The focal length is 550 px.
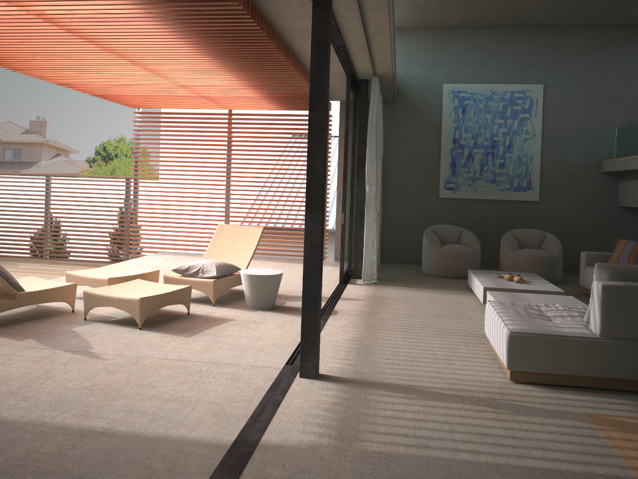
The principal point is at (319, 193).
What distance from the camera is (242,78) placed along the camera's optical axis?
293 inches

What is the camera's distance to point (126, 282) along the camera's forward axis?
18.8 ft

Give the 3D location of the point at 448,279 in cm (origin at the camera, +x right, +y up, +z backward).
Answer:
(198, -132, -845)

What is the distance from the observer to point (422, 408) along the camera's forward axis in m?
3.36

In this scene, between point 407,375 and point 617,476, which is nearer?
point 617,476

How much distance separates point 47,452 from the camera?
8.85ft

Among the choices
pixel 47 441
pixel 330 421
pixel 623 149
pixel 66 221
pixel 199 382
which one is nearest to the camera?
pixel 47 441

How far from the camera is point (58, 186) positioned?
786 inches

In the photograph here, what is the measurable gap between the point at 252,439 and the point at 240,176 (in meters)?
7.94

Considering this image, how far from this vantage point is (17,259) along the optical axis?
36.4 ft

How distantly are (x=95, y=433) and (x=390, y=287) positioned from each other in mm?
5079

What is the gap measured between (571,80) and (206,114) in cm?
668

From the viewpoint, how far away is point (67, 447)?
2754mm

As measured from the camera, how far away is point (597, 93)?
956cm

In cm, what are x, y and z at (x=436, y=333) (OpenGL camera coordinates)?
(110, -131, -514)

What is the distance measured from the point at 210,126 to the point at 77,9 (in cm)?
599

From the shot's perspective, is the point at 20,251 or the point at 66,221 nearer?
the point at 66,221

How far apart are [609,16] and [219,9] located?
23.8 feet

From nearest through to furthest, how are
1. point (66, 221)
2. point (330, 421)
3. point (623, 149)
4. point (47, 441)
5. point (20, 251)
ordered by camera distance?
point (47, 441) → point (330, 421) → point (623, 149) → point (66, 221) → point (20, 251)

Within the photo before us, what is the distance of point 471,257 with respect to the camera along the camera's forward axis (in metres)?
8.53

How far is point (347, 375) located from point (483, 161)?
6760mm

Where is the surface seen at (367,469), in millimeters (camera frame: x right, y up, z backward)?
(228, -1305, -2605)

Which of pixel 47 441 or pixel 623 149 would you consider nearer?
pixel 47 441
